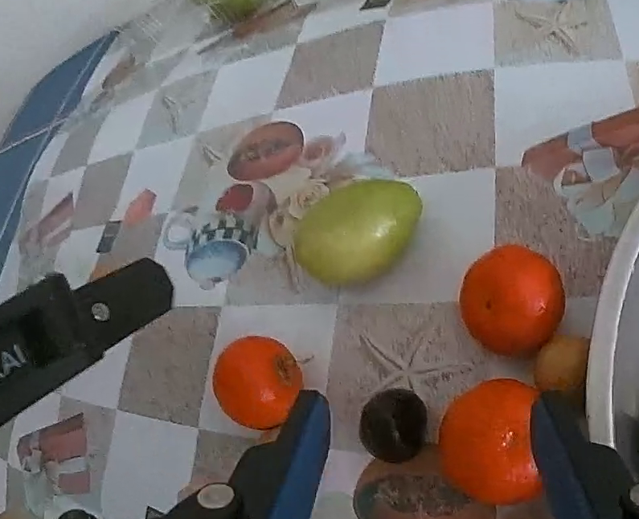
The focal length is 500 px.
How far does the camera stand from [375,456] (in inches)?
6.46

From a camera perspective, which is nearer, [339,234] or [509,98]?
[339,234]

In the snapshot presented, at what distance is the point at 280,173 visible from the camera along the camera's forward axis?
26.7cm

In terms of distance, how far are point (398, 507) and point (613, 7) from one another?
0.27 metres

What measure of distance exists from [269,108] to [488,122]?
5.57 inches

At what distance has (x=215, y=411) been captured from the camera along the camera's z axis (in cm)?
22.1

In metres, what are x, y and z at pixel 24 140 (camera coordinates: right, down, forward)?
(-0.403, -0.157, 0.562)

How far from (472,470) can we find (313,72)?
0.809 feet

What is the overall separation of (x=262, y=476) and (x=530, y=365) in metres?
0.11

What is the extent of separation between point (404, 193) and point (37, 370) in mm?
145

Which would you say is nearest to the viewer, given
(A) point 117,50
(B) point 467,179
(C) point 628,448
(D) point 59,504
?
(C) point 628,448

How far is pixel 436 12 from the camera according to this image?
0.27 m

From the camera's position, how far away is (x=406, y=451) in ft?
0.52

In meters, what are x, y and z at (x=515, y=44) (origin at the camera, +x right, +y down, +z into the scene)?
(0.098, -0.115, 0.227)

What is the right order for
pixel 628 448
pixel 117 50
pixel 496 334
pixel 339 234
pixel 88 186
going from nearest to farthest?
pixel 628 448, pixel 496 334, pixel 339 234, pixel 88 186, pixel 117 50

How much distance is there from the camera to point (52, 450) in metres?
0.27

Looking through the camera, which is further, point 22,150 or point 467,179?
point 22,150

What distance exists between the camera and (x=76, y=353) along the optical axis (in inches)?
3.67

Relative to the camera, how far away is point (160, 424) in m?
0.23

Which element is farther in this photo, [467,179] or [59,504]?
[59,504]

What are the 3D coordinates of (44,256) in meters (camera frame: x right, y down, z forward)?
(-0.239, -0.004, 0.377)

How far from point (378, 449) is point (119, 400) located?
6.58 inches

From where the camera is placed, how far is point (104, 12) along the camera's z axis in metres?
0.55
